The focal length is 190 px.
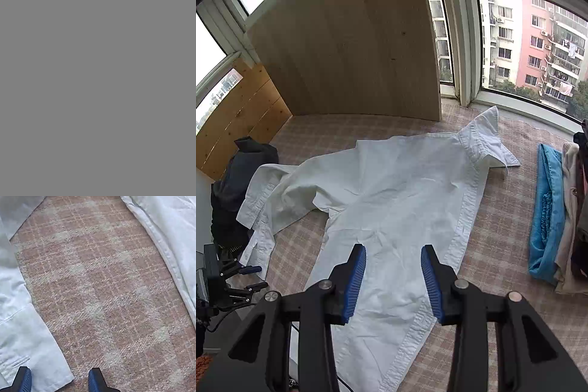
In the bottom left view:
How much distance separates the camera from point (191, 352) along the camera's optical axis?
144 millimetres

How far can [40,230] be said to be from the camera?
0.165 meters

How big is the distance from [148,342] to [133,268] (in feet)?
0.211

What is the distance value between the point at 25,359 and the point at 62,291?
5.8 cm

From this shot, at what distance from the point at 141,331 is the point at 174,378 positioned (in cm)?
4.7

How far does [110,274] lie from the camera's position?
0.517ft

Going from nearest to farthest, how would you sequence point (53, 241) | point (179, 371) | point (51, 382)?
point (51, 382), point (179, 371), point (53, 241)

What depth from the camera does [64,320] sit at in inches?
5.30

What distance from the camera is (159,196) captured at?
20.1cm

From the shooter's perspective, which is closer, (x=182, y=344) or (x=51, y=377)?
(x=51, y=377)

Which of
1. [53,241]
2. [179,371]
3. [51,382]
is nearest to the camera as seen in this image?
[51,382]

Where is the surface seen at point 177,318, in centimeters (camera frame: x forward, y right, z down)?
(15.4, 7.0, 1.9)

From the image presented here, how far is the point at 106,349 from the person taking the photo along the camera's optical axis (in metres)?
0.131

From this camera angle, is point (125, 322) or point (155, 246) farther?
point (155, 246)

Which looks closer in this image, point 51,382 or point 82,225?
point 51,382

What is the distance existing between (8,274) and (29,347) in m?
0.059

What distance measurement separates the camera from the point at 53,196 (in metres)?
0.190

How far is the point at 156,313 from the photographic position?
152mm

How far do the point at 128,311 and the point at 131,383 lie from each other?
0.054 metres

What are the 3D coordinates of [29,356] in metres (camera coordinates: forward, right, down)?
(0.117, -0.045, 0.042)

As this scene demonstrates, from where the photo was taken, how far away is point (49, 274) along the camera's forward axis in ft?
0.485

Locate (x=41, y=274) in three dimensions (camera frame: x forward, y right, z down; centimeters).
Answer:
(14.7, -4.5, -1.7)

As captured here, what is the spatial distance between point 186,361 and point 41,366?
116 millimetres
